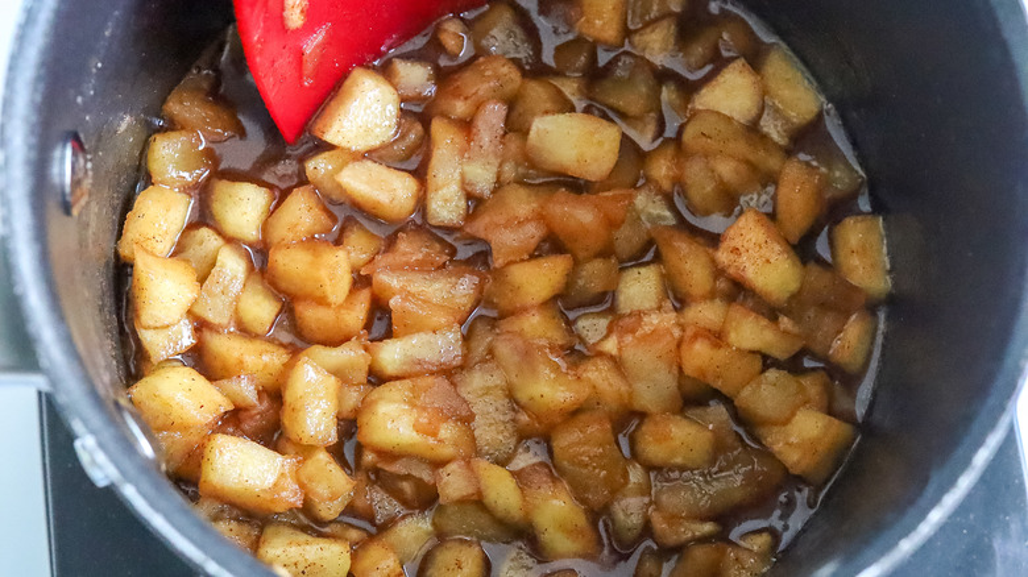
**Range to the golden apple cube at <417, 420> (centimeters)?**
about 28.7 cm

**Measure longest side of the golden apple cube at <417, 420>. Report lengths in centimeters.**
about 2.3 cm

